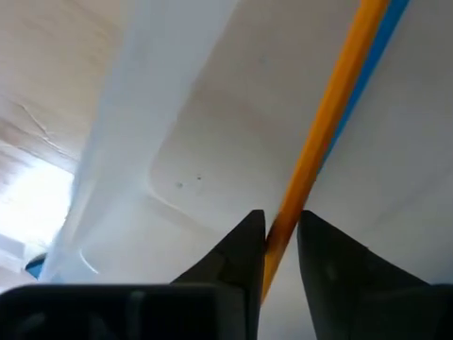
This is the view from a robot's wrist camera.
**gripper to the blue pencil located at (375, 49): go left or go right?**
right

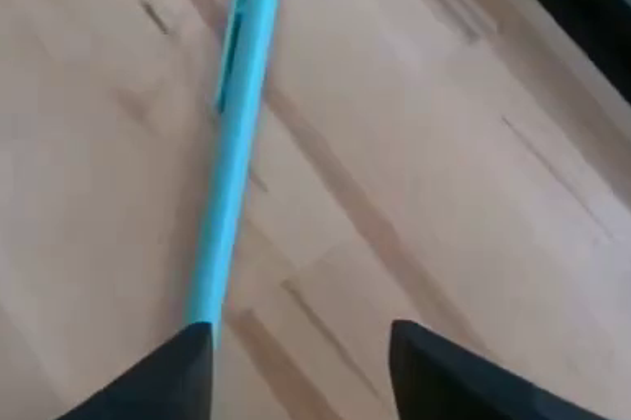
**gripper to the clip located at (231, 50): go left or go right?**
left

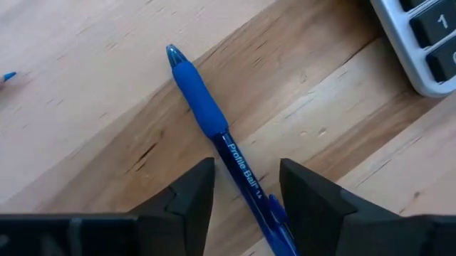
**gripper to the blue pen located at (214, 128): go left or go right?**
left

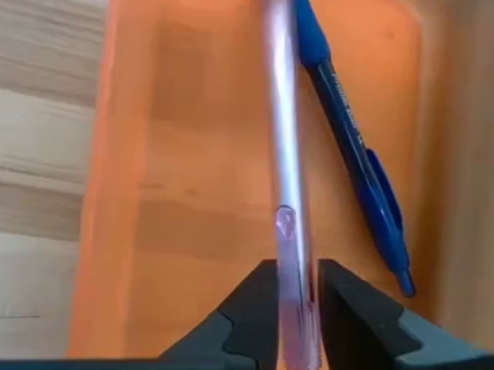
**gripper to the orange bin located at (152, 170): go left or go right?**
left

